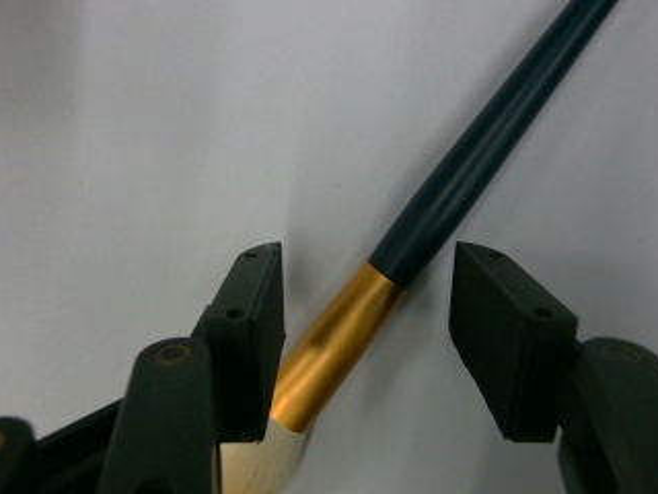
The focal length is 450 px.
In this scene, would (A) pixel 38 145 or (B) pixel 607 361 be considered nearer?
(B) pixel 607 361

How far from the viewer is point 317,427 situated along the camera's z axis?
12.4 centimetres

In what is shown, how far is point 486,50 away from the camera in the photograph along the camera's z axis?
106mm

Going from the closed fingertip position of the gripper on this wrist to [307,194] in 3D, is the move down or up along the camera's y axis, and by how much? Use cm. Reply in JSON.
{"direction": "up", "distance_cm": 2.1}

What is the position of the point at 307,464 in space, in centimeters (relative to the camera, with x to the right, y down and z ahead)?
(-0.6, 6.1, 12.5)

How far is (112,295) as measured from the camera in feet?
0.399

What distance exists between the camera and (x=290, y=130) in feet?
0.367

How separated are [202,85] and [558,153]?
0.294 ft

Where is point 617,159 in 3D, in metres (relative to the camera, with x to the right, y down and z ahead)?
(0.071, -0.021, 0.108)

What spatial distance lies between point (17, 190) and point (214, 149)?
55 millimetres

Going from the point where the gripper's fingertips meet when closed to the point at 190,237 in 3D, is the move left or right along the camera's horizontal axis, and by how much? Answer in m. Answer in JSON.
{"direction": "left", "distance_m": 0.047}

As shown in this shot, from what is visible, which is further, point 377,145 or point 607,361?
point 377,145

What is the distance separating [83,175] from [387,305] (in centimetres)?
8.6

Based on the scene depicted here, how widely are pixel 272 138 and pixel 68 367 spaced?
86mm

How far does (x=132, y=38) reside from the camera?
0.364 feet

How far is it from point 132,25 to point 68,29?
0.054 ft

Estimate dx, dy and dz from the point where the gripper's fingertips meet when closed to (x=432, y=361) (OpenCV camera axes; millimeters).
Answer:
(17, 23, 5)

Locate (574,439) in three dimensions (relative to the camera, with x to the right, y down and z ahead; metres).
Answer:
(0.036, 0.028, 0.065)

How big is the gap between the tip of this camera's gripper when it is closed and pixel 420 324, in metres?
0.019

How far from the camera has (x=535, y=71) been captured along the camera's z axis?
0.100m

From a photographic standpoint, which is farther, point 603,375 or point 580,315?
point 580,315

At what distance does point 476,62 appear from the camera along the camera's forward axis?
0.106 metres

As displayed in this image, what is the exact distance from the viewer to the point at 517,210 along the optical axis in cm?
11.1

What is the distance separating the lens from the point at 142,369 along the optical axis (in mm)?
62

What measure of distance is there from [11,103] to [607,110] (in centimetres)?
15.0
